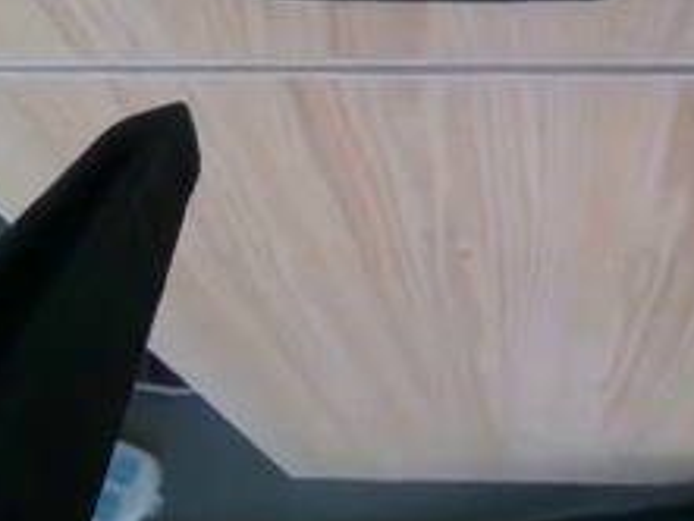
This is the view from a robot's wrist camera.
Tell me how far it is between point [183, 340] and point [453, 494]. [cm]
44.2 cm

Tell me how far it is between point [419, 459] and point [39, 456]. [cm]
80.9 cm

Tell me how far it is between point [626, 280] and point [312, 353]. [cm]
21.0 cm

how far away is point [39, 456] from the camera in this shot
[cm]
9.4 cm

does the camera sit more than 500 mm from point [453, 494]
yes

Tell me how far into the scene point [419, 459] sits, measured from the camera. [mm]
884 mm

